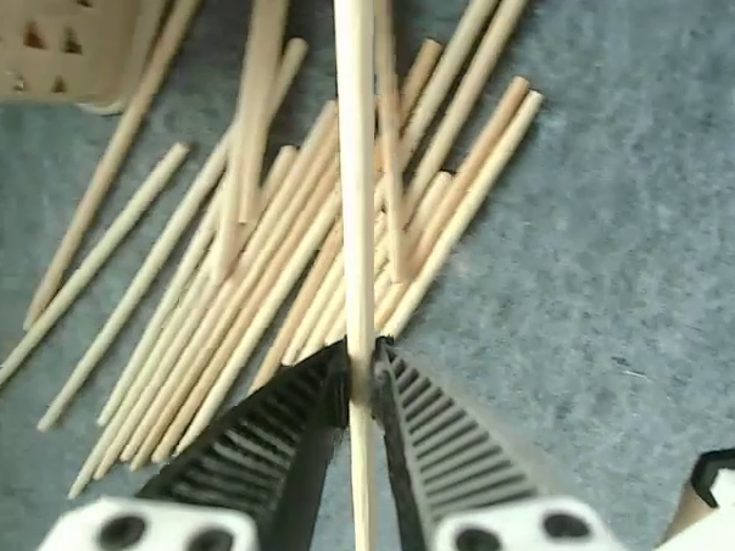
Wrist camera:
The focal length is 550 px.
Prompt: Tell me the distance from the viewpoint to the point at (x=612, y=306). Report lengths in cm.
Response: around 18.3 cm

Prompt: Of the point at (x=657, y=383) and the point at (x=176, y=282), is the latter farther from the camera?
Response: yes

Prompt: Please tell me whether the point at (x=261, y=14) or the point at (x=212, y=228) is farther from the camera.
Response: the point at (x=212, y=228)

